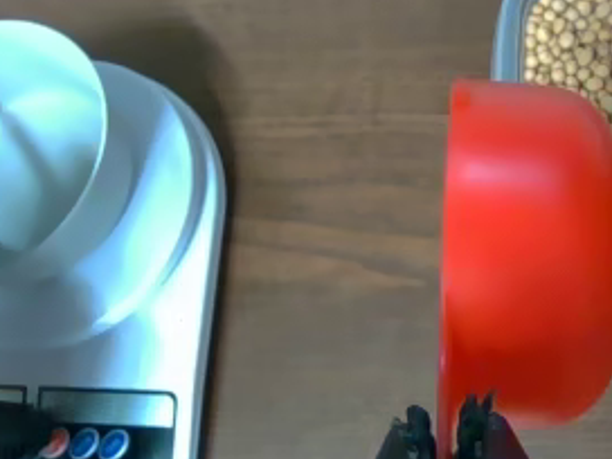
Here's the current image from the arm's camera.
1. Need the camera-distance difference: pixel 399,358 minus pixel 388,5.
-0.058 m
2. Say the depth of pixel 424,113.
0.367 m
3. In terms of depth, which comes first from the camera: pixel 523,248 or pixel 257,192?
pixel 523,248
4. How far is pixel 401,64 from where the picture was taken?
0.379 m
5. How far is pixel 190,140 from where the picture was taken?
0.359 m
